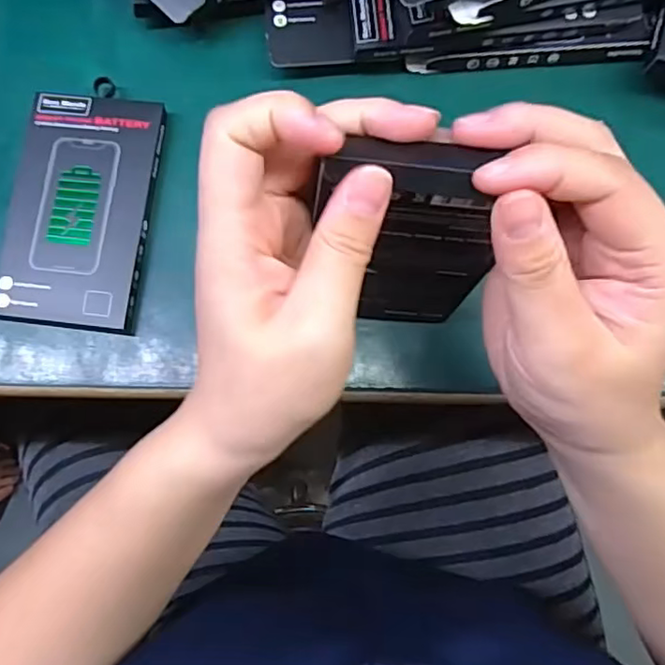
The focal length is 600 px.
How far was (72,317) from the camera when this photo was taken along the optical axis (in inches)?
11.97

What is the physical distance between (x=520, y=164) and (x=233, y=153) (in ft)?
0.285

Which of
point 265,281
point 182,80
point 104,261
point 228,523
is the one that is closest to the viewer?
point 265,281

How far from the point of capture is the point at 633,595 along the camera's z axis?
0.303m

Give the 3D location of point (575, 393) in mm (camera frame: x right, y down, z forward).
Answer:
(80, 19, 217)

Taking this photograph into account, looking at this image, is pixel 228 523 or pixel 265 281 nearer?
pixel 265 281

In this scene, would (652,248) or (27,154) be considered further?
(27,154)

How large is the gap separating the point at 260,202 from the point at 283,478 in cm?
82.2

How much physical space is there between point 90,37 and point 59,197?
0.113 m

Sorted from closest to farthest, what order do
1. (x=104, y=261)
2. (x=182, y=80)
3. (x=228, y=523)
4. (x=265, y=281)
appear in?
(x=265, y=281), (x=104, y=261), (x=182, y=80), (x=228, y=523)

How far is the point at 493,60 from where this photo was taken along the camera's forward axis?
0.349 m

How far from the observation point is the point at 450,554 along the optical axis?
445 mm

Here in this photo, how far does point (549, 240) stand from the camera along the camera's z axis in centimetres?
19.8

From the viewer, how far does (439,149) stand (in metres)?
0.207

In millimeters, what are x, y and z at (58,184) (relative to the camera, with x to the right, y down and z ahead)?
(-154, -84, 313)

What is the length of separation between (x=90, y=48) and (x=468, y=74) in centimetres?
22.9

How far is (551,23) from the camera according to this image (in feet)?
1.090

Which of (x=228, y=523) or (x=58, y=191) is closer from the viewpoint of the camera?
(x=58, y=191)

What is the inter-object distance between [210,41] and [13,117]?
0.127 meters

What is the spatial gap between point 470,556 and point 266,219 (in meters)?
0.334

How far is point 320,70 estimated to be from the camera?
0.349 m

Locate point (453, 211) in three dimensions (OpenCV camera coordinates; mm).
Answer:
(42, -44, 218)

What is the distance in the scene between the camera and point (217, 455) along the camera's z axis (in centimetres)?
21.8
